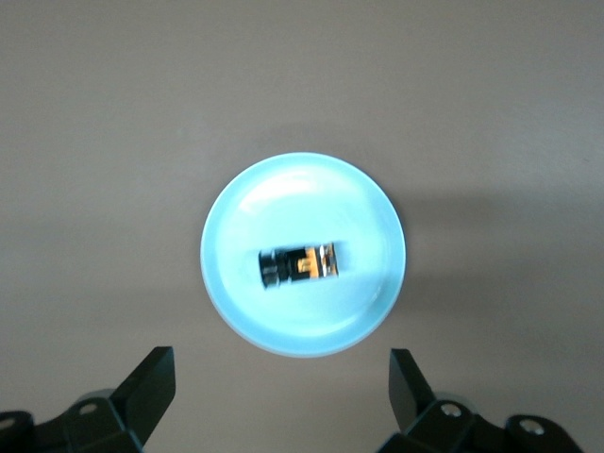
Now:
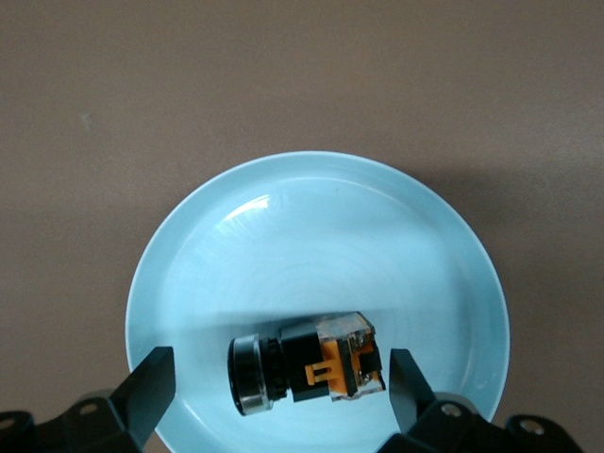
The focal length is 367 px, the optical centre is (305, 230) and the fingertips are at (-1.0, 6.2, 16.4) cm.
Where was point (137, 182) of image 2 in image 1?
[207, 167]
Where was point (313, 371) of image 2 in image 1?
[302, 264]
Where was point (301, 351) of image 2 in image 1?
[296, 255]
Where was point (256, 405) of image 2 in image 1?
[272, 282]
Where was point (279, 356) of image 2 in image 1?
[284, 259]
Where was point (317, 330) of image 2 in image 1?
[305, 245]
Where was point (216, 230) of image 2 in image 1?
[251, 195]
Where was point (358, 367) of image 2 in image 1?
[324, 263]
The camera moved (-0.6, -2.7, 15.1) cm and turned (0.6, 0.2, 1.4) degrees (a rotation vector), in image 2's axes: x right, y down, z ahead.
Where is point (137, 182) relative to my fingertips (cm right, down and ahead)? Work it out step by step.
Match in image 1: (207, 167)
Lens distortion: small
Without the rotation = (207, 167) rotated by (-0.6, -0.2, -1.4) degrees = (204, 173)
Parallax in x = 204 − 137 = 67 px
Pixels from centre = 204 − 305 = -101 px
Depth = (focal length × move right − pixels from centre × move ahead) / parallax = (367 × (-0.6) − (-101) × 15.1) / 67 = (-220.2 − (-1525.1)) / 67 = 1304.9 / 67 = 19.5 cm
Right of the camera = (x − centre x) × depth / focal length = (137 − 305) × 19.5 / 367 = -8.9 cm
Down from the camera = (y − centre y) × depth / focal length = (182 − 230) × 19.5 / 367 = -2.6 cm
From the fingertips = (right, down, depth) − fingertips = (-8.9, -2.6, 19.5) − (-1.0, 6.2, 16.4) = (-7.9, -8.8, 3.1) cm
Between the fingers? no
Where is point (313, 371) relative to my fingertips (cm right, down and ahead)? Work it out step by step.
Match in image 1: (302, 264)
Lens distortion: small
Without the rotation = (302, 264) rotated by (-0.6, -0.2, -1.4) degrees = (302, 268)
Parallax in y = 268 − 371 = -103 px
Pixels from centre = 268 − 230 = 38 px
Depth = (focal length × move down − pixels from centre × move ahead) / parallax = (367 × (-2.7) − 38 × 15.1) / (-103) = (-990.9 − 573.8) / (-103) = -1564.7 / (-103) = 15.2 cm
Right of the camera = (x − centre x) × depth / focal length = (313 − 305) × 15.2 / 367 = 0.3 cm
Down from the camera = (y − centre y) × depth / focal length = (371 − 230) × 15.2 / 367 = 5.8 cm
From the fingertips = (right, down, depth) − fingertips = (0.3, 5.8, 15.2) − (-1.0, 6.2, 16.4) = (1.3, -0.4, -1.2) cm
Between the fingers? yes
